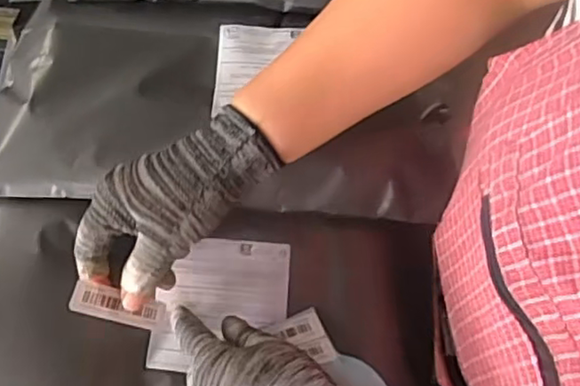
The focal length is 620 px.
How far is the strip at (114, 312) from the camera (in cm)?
41.9
